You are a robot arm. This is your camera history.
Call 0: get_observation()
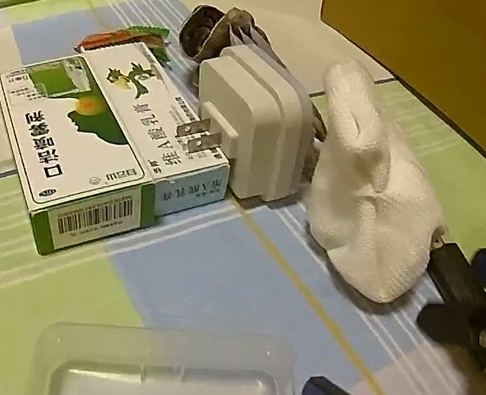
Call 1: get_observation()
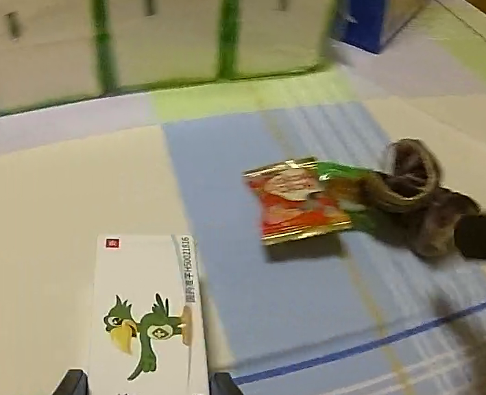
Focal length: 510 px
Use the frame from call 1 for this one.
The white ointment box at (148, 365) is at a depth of 13.9cm.
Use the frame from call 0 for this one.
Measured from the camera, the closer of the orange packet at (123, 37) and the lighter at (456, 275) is the lighter.
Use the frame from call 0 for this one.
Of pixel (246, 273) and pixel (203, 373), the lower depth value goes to pixel (203, 373).
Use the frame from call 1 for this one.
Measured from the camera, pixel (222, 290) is 22.9cm away.
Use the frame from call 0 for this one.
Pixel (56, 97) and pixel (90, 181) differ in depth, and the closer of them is pixel (90, 181).
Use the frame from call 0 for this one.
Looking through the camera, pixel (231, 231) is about 24.2cm away.
